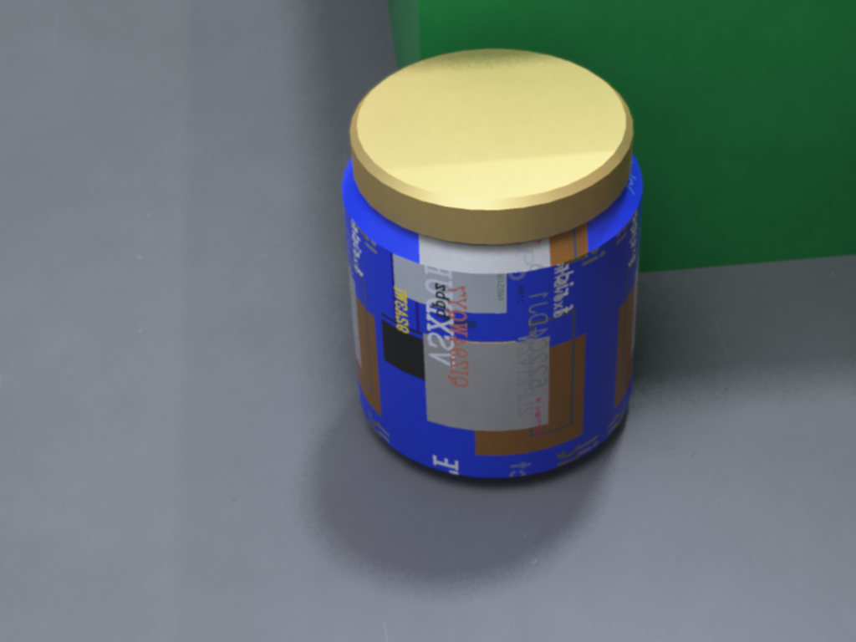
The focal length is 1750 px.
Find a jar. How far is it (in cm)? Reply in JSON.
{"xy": [493, 260], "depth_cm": 44.8}
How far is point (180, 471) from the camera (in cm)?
51.0
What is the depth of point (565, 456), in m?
0.497
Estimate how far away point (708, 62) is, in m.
0.524
